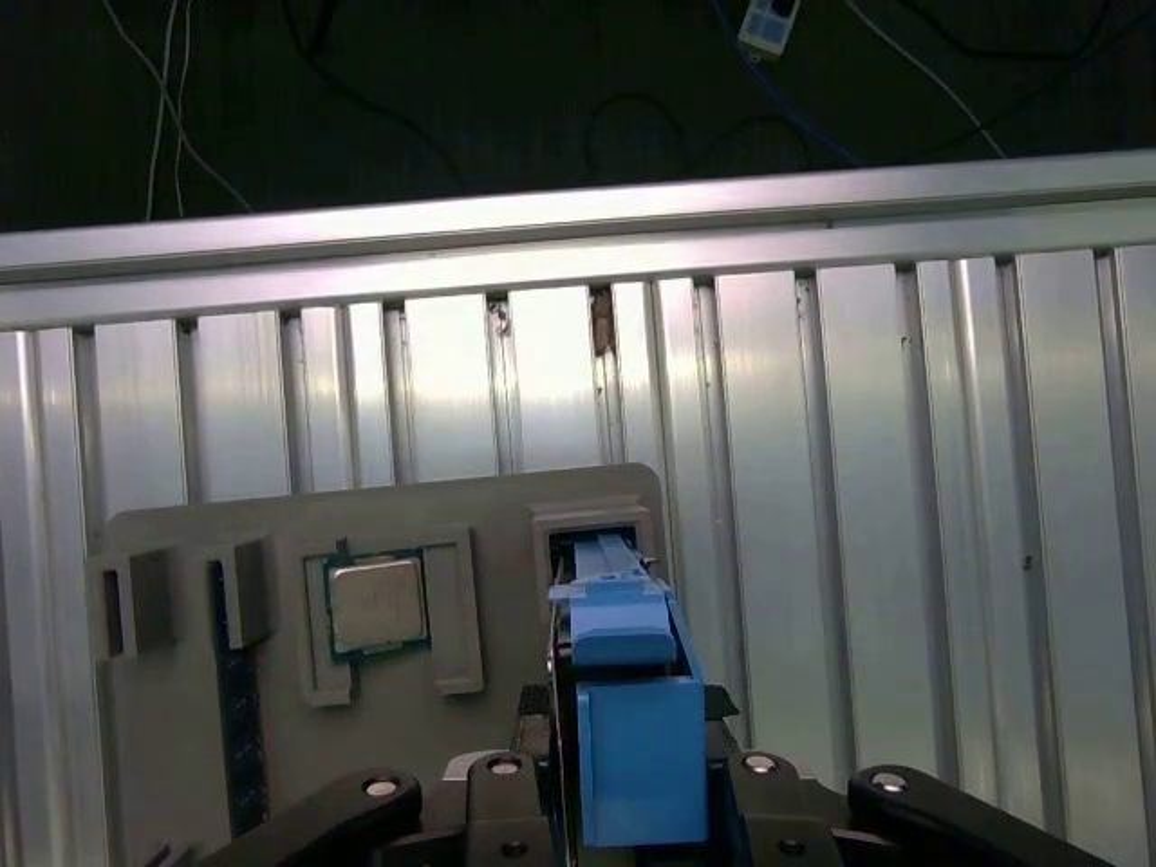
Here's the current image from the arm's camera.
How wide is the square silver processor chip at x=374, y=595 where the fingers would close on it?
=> 32 millimeters
